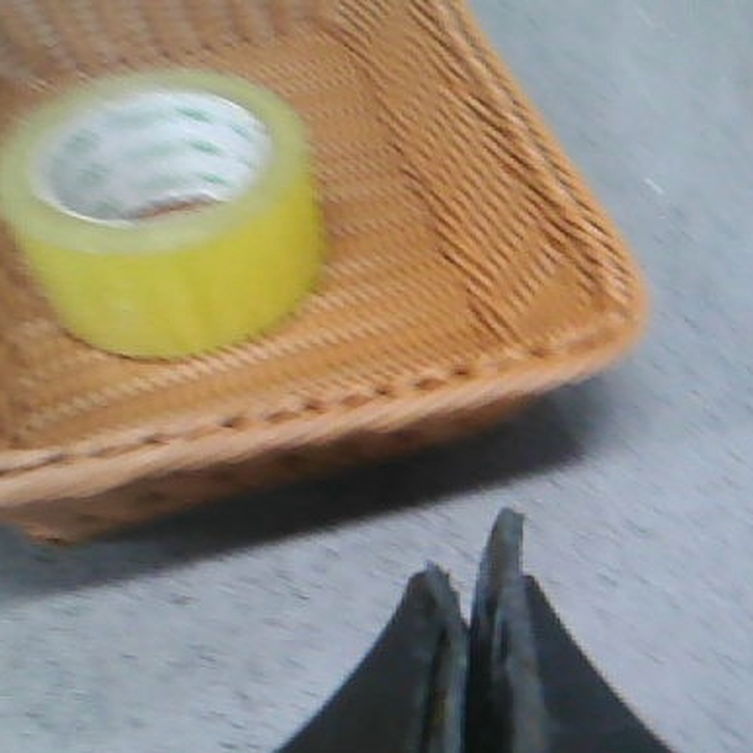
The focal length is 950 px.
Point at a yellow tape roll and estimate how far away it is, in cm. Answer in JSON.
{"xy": [155, 194], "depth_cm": 40.1}
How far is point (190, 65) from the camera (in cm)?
49.3
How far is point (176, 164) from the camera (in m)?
0.394
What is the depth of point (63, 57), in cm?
48.1
